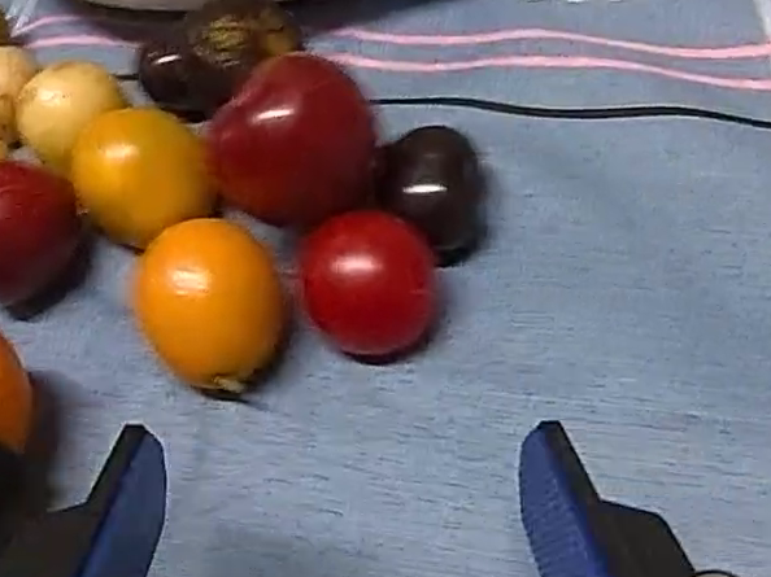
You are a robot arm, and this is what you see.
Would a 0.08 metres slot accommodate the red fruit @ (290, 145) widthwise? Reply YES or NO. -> YES
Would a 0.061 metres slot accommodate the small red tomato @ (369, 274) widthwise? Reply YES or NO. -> YES
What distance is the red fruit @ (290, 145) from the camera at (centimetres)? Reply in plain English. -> In camera coordinates, the red fruit @ (290, 145) has a depth of 17.2 centimetres.
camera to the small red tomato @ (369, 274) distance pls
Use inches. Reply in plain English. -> Looking through the camera, the small red tomato @ (369, 274) is about 6.7 inches away.
